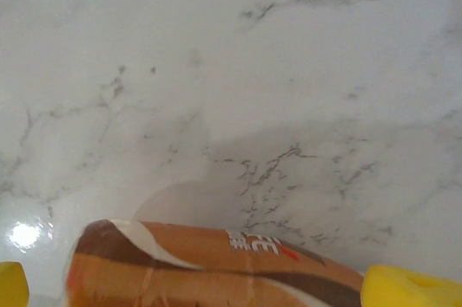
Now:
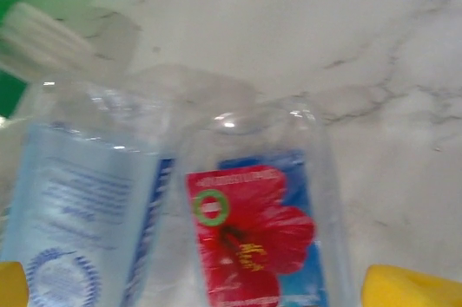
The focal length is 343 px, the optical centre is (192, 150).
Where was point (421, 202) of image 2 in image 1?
out of view
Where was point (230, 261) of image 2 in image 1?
out of view
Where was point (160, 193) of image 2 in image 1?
out of view
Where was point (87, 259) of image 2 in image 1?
out of view
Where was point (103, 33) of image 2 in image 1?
out of view
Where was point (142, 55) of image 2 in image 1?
out of view
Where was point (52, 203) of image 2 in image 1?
out of view
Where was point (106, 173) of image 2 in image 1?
out of view
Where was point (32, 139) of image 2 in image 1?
out of view
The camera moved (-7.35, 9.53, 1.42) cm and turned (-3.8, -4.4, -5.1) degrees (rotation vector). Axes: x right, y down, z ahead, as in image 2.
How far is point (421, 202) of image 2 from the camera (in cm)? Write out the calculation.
Same point in image 1: out of view, so can't triangulate
Depth ≈ 15.3 cm
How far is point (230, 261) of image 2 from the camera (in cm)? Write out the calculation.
Same point in image 1: out of view, so can't triangulate
Depth ≈ 11.6 cm
